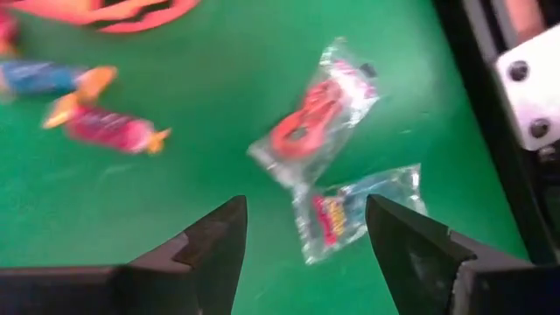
Operator: What's the as-the-crow-flies distance from the orange bucket near x=115, y=13 to the black frame rail near x=490, y=96 in inches?
Robot: 7.6 inches.
Operator: How wide is the pink candy, so I know how far to open the claw in inches?
Robot: 0.7 inches.
Operator: Quick one: depth of the pink candy in inches?
Robot: 5.6 inches.
